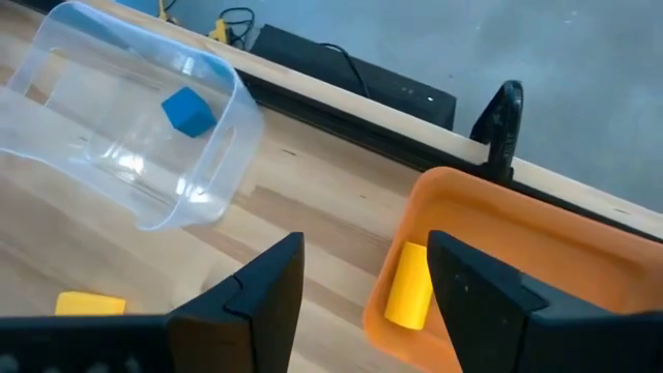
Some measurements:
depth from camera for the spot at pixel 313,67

72.7 cm.

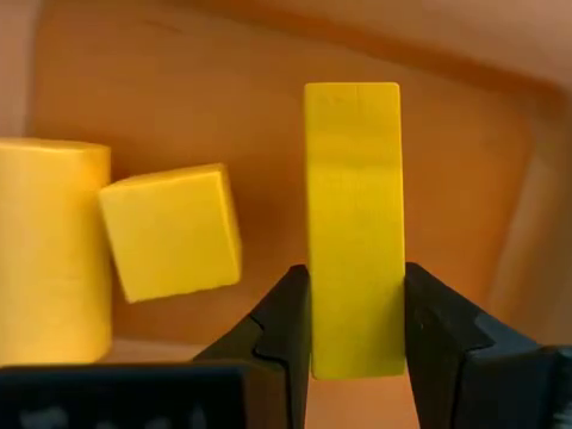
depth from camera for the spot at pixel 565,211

13.9 cm.

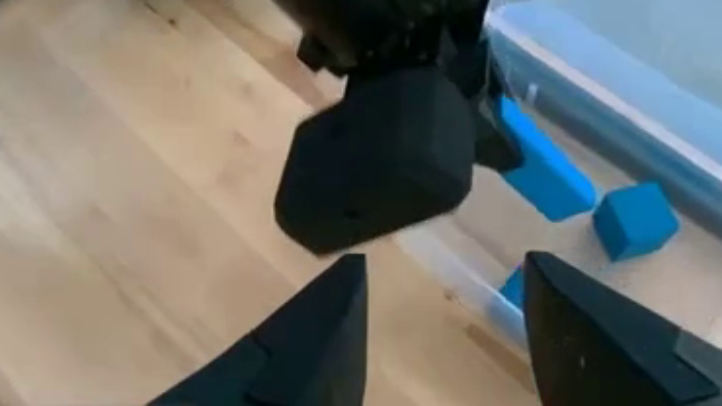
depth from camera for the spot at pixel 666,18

157.3 cm.

